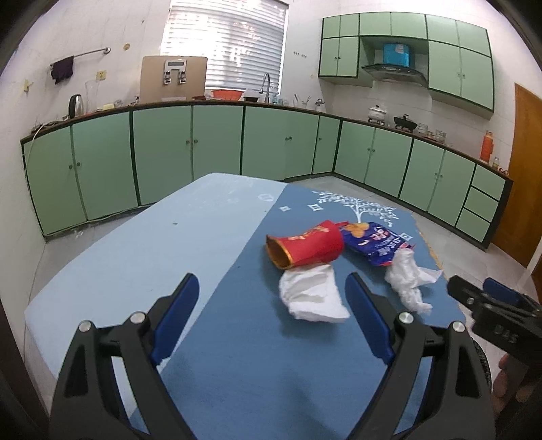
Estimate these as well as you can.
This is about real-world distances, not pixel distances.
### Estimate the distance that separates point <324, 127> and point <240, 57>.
1.25 metres.

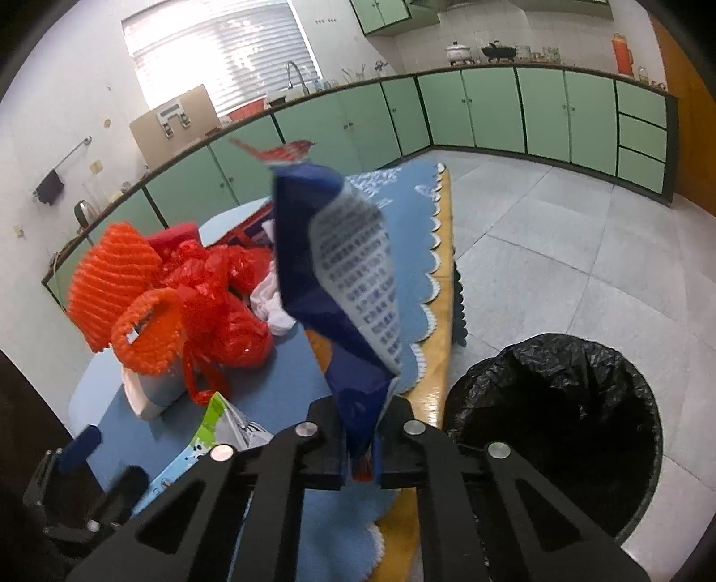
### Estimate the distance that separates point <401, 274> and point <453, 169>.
1.91 metres.

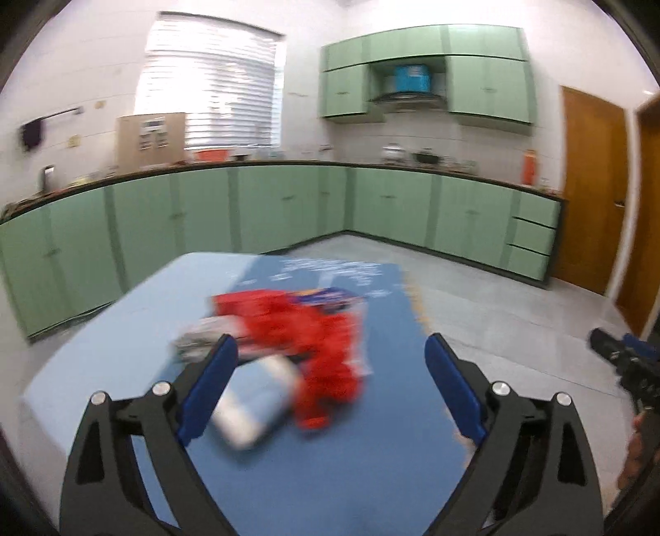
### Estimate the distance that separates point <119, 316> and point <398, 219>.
2.41 metres.

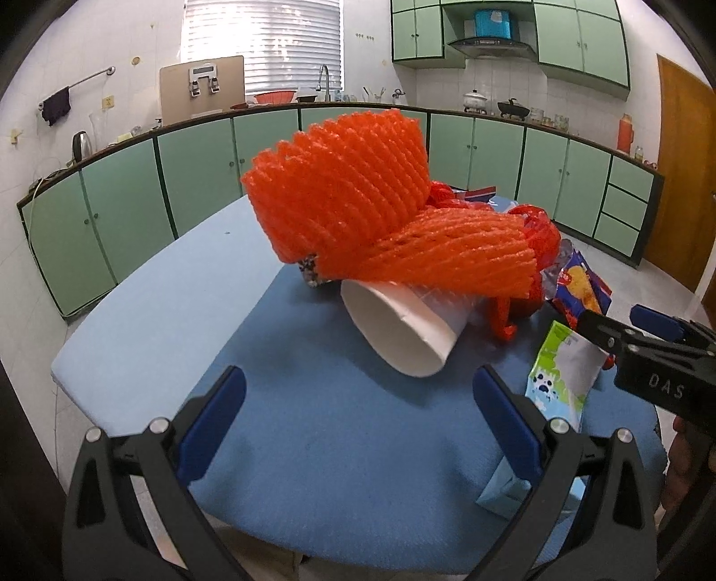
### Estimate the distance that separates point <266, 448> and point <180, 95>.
1.82 metres.

